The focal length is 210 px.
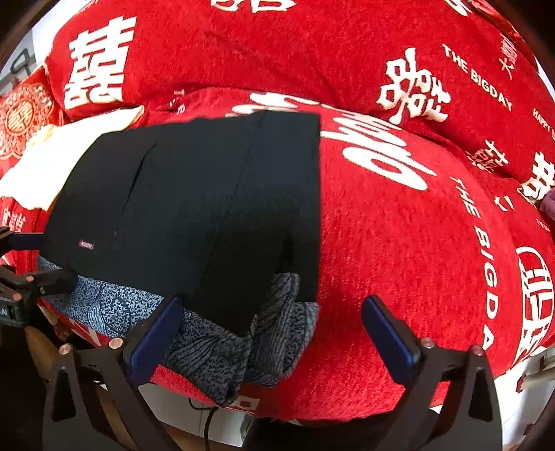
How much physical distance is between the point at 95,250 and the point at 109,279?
0.03 meters

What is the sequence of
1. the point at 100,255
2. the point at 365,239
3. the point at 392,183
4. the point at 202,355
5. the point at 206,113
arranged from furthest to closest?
1. the point at 206,113
2. the point at 392,183
3. the point at 365,239
4. the point at 100,255
5. the point at 202,355

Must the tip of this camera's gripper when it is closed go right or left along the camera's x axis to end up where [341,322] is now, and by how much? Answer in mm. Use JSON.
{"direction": "right", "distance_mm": 50}

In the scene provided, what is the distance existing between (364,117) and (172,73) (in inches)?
18.10

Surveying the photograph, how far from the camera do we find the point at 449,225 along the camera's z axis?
18.8 centimetres

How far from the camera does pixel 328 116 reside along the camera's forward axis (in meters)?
0.35

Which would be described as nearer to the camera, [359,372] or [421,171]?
[359,372]

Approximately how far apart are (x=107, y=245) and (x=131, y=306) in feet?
0.17

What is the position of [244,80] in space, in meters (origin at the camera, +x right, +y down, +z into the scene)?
(-0.062, -0.336, 0.372)

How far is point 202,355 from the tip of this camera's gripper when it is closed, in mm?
57

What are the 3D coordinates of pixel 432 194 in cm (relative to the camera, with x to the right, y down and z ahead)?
(20.6, -5.4, 21.7)

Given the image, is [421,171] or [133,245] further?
[421,171]

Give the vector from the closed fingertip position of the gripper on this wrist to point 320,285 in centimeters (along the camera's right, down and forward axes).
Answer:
(3.5, 0.1, 2.8)

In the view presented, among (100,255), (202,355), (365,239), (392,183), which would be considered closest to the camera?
(202,355)

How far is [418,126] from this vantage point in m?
0.36

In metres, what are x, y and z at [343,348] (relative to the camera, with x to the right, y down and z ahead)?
(0.053, 0.084, 0.137)

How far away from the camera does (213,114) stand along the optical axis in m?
0.34

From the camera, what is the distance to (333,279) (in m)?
0.16

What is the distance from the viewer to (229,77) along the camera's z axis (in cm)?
36.9

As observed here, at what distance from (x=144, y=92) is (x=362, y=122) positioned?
0.54 meters

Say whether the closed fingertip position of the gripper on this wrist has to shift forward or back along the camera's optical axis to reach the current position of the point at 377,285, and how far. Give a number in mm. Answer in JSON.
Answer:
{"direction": "forward", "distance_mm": 26}

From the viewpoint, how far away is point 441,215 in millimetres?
196

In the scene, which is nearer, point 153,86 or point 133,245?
point 133,245

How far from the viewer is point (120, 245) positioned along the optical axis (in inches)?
4.80

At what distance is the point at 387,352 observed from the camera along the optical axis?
0.239ft

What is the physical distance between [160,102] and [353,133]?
1.597 feet

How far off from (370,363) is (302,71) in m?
0.48
